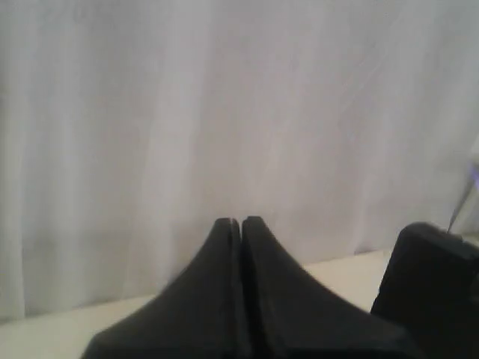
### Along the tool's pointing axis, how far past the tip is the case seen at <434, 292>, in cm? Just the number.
24.2

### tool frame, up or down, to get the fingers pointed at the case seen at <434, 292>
down

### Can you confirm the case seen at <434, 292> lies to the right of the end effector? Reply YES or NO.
YES

